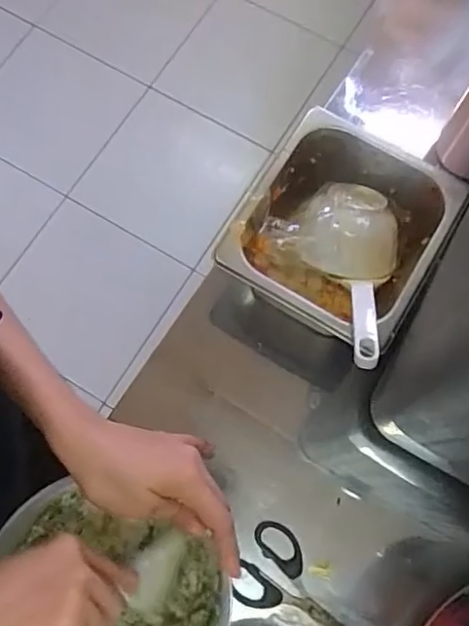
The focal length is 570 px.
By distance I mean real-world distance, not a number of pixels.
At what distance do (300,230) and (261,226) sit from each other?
33 mm

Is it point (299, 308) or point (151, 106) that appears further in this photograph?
point (151, 106)

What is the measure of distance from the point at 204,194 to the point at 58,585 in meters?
1.525

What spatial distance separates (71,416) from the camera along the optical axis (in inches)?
14.45

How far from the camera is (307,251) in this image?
0.485 metres

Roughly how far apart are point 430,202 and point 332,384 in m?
0.211

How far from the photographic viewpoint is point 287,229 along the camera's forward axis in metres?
0.475

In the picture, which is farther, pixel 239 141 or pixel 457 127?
pixel 239 141

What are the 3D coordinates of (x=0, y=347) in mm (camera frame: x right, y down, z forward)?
(-153, 22, 371)

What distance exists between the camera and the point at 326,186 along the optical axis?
522mm

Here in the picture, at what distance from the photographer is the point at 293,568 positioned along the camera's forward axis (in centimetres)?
49.8

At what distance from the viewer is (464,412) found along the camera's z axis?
0.496 m

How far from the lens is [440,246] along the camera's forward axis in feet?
1.565

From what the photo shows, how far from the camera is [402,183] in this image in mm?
518

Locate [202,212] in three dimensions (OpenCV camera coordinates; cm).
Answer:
(-10.0, -30.8, 177.0)

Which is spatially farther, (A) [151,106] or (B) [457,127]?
(A) [151,106]

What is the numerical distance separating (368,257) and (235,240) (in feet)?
0.398

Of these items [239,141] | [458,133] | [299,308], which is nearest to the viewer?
[299,308]

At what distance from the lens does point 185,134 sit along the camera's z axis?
1.722 meters

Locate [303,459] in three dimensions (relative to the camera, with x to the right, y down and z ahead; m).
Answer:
(0.102, 0.219, 0.863)

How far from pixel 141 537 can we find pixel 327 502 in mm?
438

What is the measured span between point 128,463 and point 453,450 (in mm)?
295

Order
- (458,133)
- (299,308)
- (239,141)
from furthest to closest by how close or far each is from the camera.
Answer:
(239,141) → (458,133) → (299,308)
